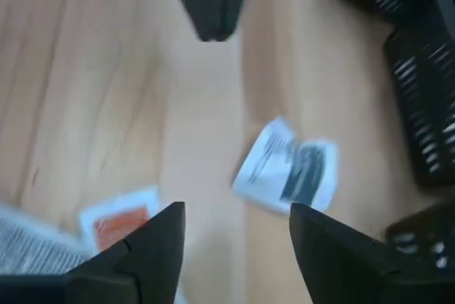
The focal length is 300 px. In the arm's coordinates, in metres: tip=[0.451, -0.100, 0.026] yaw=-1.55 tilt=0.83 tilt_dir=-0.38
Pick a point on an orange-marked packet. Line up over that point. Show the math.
Orange-marked packet: pixel (124, 222)
Spot straight below the gripper: (204, 227)
Offset right in the picture ~ -0.037 m
Offset up in the picture ~ 0.000 m
Picture right, in the arm's axes = (cos(yaw), sin(yaw)) = (cos(-1.55), sin(-1.55)) = (0.021, -1.000)
Picture up, in the arm's axes = (-sin(yaw), cos(yaw)) = (1.000, 0.021)
Move = offset right * picture right + offset up * picture up = -0.037 * (0.021, -1.000) + 0.000 * (1.000, 0.021) = (-0.001, 0.037) m
Target = tip + move = (0.451, -0.100) + (-0.001, 0.037) = (0.450, -0.063) m
Distance to move = sqrt((-0.001)**2 + 0.037**2) = 0.037 m
Lined up before the move (within 0.02 m)? 0.037 >= 0.02, so no
